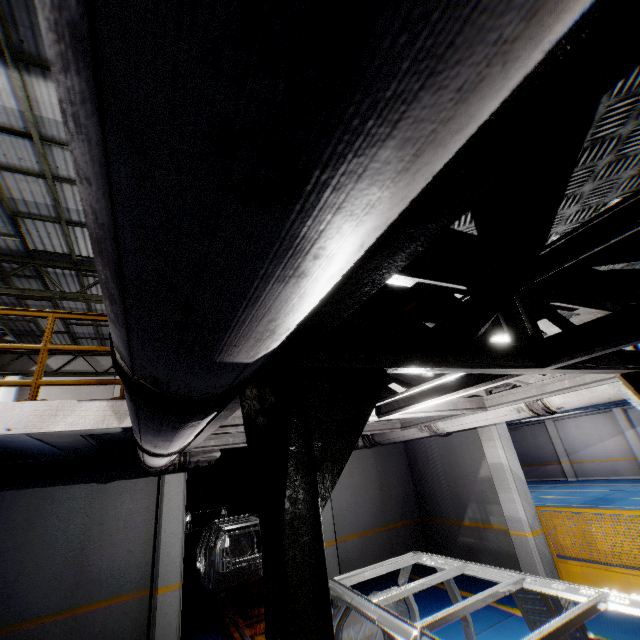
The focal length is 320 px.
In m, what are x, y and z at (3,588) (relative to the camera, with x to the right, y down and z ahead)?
(-5.84, 4.96, 5.91)

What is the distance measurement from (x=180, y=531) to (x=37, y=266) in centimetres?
798

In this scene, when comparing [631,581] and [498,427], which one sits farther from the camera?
[498,427]

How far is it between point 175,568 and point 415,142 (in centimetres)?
917

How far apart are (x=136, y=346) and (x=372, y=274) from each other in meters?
0.58

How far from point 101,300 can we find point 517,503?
38.8ft

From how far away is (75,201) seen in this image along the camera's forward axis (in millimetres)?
7371

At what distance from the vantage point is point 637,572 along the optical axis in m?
5.72

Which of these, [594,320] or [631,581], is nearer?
[594,320]

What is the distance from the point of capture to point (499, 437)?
7.73 meters

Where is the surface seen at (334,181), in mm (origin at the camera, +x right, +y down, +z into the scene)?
(14, -130, 301)

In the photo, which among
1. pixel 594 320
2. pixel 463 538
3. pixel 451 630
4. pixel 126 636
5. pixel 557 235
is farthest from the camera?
pixel 463 538

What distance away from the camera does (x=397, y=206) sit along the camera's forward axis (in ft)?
1.36

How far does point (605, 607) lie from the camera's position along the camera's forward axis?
2.33 m

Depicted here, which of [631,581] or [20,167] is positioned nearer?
[631,581]

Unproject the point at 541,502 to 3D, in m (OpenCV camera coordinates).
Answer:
(10.59, 8.72, 15.30)

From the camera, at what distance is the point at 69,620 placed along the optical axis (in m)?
6.09

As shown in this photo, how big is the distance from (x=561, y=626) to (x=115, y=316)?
126 inches

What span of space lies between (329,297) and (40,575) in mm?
9057

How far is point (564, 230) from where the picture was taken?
7.04 ft

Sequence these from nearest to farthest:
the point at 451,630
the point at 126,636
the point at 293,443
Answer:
the point at 293,443 < the point at 451,630 < the point at 126,636

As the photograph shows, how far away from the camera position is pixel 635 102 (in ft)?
4.43

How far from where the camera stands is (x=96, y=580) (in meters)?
6.46
